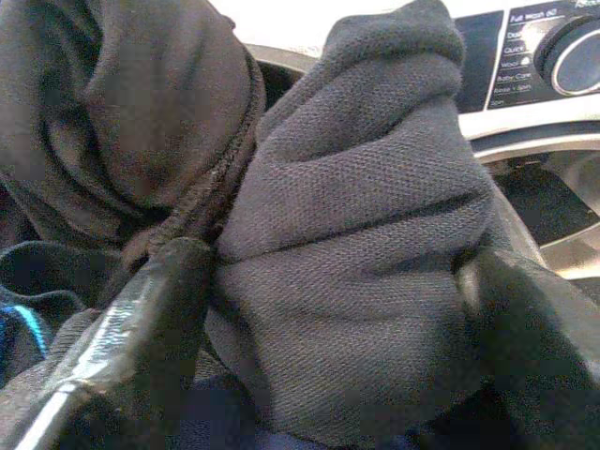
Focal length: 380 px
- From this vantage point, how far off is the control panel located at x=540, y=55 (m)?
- Estimated at 0.286m.
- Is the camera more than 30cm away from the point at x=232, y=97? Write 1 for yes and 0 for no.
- 0
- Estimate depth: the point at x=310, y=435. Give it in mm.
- I'd say 88mm.
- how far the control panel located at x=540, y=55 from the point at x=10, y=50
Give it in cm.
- ~32.9cm
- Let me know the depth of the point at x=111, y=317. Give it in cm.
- Depth: 6.3cm.
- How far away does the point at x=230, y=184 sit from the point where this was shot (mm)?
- Approximately 129mm.
